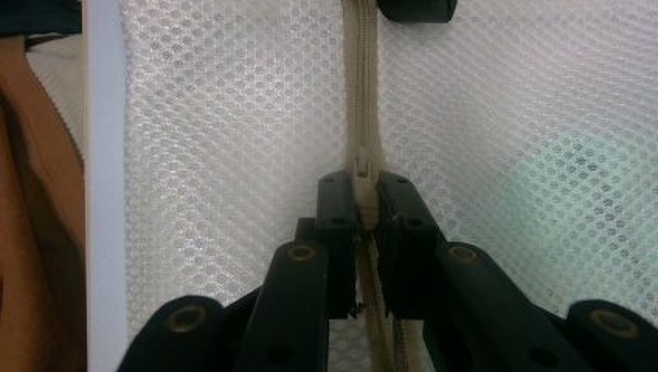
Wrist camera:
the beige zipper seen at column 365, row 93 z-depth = 0.108 metres
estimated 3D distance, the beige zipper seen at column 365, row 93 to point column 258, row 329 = 0.080 metres
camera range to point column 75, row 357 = 0.171 metres
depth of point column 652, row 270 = 0.118 metres
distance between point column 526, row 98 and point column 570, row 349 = 0.110 metres
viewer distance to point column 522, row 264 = 0.122 metres
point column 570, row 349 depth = 0.047 metres
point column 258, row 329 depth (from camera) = 0.051 metres
